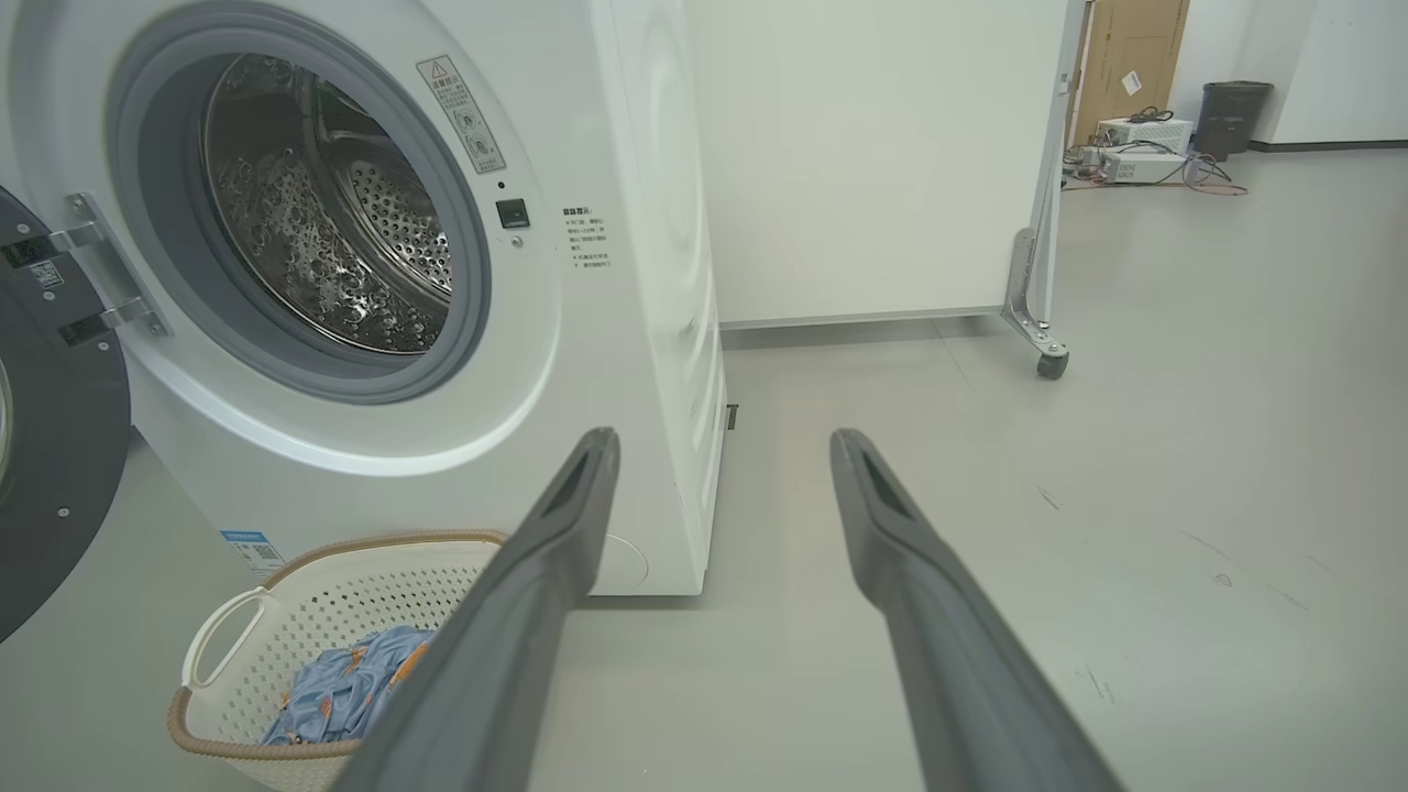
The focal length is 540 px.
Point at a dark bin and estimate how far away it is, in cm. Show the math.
Pixel: (1225, 109)
Edge pixels: (1201, 104), (1254, 128)
Apparent size = √((1254 - 1201)² + (128 - 104)²) = 58 px
Physical size ≈ 24.1 cm
Distance from the camera = focal length × physical size / apparent size = 540 × 24.1 / 58 = 224.4 cm
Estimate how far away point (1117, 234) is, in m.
1.56
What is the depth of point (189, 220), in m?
0.49
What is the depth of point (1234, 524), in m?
0.64
